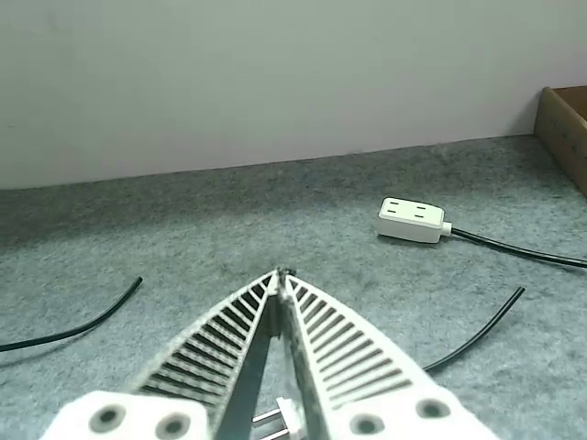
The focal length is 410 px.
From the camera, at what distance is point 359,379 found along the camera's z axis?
8.9 centimetres

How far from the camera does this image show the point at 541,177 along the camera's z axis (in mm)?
384

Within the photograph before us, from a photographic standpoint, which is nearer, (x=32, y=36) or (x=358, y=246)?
(x=358, y=246)

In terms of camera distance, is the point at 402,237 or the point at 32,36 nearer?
the point at 402,237

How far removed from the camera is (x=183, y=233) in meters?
0.384

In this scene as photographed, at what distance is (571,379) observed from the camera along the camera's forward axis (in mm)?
222

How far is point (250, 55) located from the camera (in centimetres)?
40.9

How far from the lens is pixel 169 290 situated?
12.75 inches

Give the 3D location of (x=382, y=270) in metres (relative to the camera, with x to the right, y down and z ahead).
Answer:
(0.067, 0.039, 0.310)

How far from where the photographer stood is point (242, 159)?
476 millimetres

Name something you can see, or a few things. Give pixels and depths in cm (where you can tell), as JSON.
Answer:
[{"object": "white outlet socket", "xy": [412, 221], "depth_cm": 32.3}, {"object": "loose black cable", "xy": [83, 328]}, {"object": "cardboard box", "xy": [564, 127], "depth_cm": 38.0}]

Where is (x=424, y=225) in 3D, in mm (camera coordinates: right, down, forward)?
(101, 5, 320)

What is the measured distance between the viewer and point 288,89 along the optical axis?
42.8 cm

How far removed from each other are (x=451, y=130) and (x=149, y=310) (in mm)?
354

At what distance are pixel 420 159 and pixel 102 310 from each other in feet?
1.092

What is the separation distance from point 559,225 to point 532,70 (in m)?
0.180

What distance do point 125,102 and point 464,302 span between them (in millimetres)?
379

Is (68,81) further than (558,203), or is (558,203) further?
(68,81)
